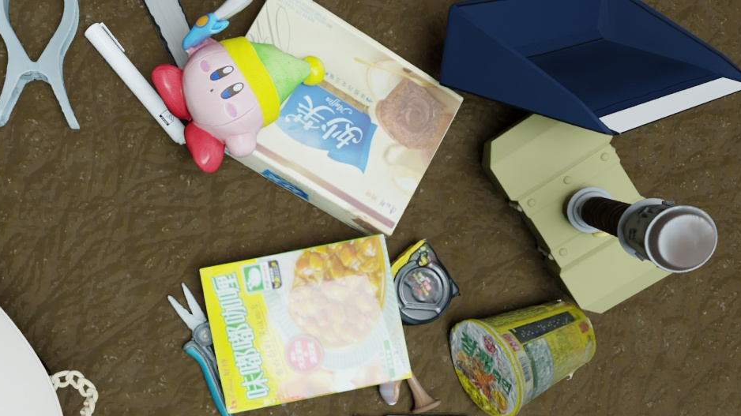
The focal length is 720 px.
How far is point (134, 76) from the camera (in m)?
0.658
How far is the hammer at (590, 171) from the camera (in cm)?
57.2
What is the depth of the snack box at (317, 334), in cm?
64.7
